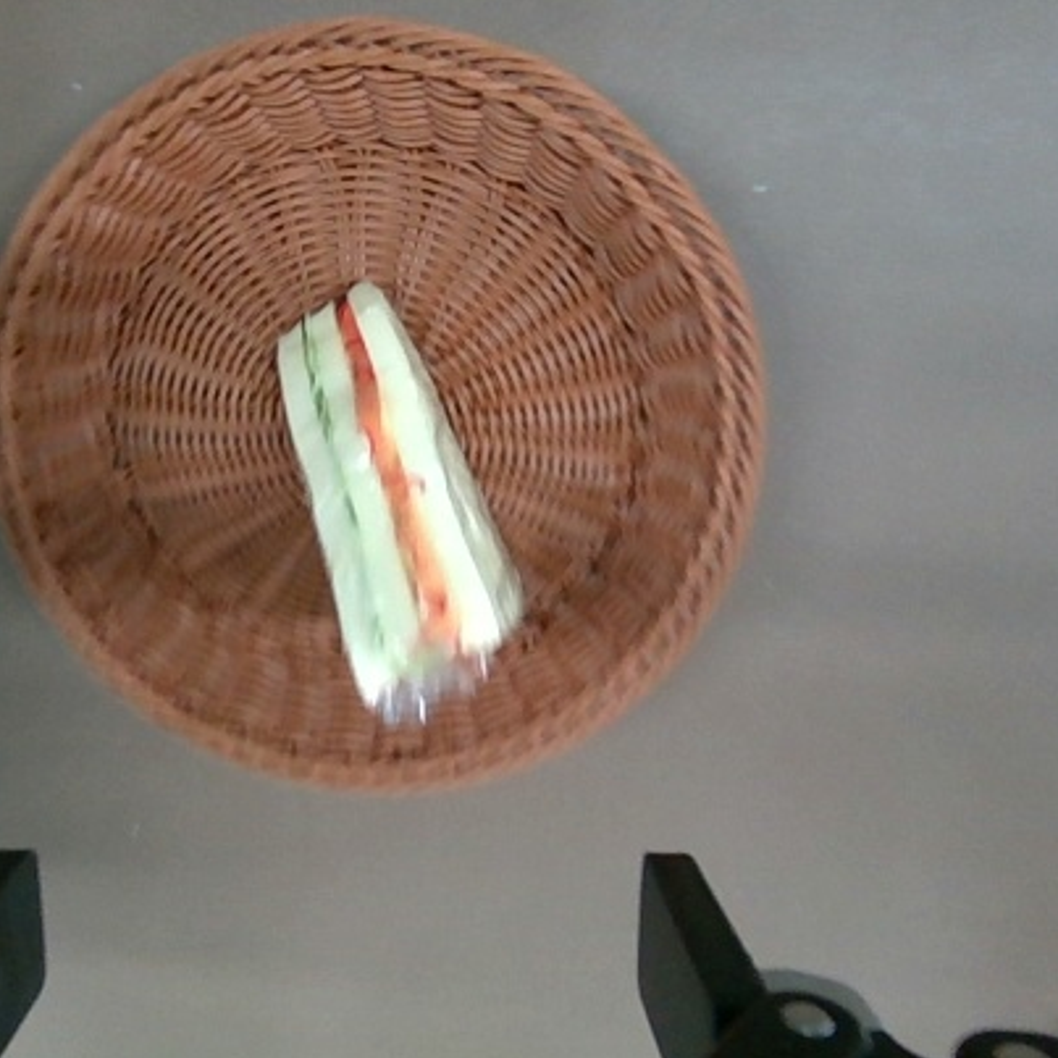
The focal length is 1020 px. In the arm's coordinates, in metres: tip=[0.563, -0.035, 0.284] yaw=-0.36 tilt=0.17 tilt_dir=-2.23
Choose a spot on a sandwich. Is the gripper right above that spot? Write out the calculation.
Sandwich: at (392, 494)
Going straight down, the gripper lands at: (412, 518)
Gap right in the picture ≈ -0.007 m
Gap up in the picture ≈ 0.006 m
Picture right, in the arm's axes = (cos(yaw), sin(yaw)) = (cos(-0.36), sin(-0.36)) = (0.936, -0.352)
Picture up, in the arm's axes = (-sin(yaw), cos(yaw)) = (0.352, 0.936)
Move = gap right · picture right + gap up · picture up = -0.007 · (0.936, -0.352) + 0.006 · (0.352, 0.936) = (-0.004, 0.008) m
New position = tip + move = (0.563, -0.035) + (-0.004, 0.008) = (0.559, -0.027) m
Distance to move = √((-0.004)² + 0.008²) = 0.009 m
Lined up (within 0.02 m)? 0.009 < 0.02, so yes
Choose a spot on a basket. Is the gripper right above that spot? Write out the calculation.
Basket: at (143, 240)
Going straight down, the gripper lands at: (412, 518)
Gap right in the picture ≈ -0.108 m
Gap up in the picture ≈ 0.088 m
Picture right, in the arm's axes = (cos(yaw), sin(yaw)) = (cos(-0.36), sin(-0.36)) = (0.936, -0.352)
Picture up, in the arm's axes = (-sin(yaw), cos(yaw)) = (0.352, 0.936)
Move = gap right · picture right + gap up · picture up = -0.108 · (0.936, -0.352) + 0.088 · (0.352, 0.936) = (-0.070, 0.120) m
New position = tip + move = (0.563, -0.035) + (-0.070, 0.120) = (0.493, 0.085) m
Distance to move = √((-0.070)² + 0.120²) = 0.139 m
Lined up (within 0.02 m)? 0.139 ≥ 0.02, so no
